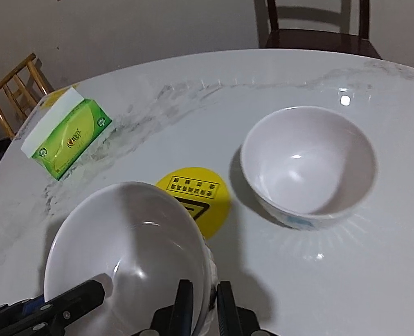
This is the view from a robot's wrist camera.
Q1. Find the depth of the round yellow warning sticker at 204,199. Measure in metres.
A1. Depth: 0.263 metres.

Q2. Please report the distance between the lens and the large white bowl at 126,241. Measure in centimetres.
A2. 16.8 centimetres from the camera.

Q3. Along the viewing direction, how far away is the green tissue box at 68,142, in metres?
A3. Its depth is about 0.349 metres.

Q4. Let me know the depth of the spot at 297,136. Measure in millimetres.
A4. Approximately 235 millimetres.

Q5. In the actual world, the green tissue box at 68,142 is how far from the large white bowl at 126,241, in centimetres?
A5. The distance is about 25.8 centimetres.

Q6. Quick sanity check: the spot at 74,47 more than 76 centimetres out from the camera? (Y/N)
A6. Y

